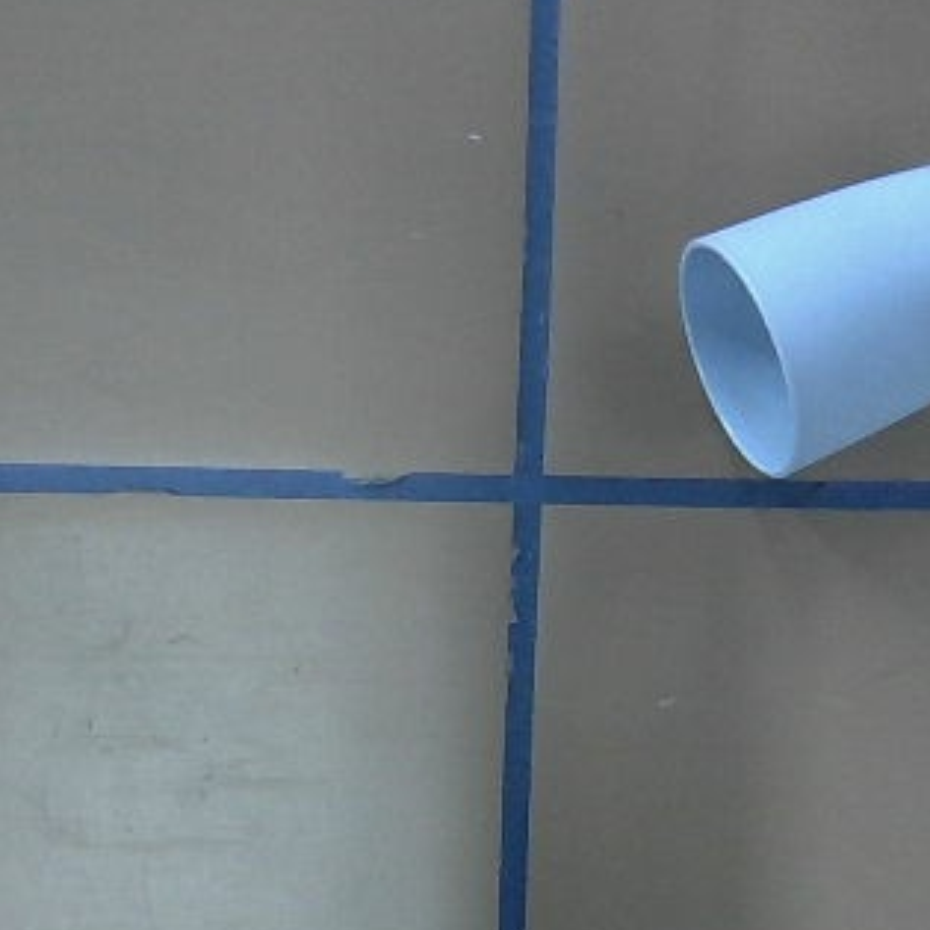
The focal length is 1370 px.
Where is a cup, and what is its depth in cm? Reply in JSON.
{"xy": [839, 311], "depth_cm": 40.4}
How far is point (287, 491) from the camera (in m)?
0.45
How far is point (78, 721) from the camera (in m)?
0.46
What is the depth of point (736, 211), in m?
0.45
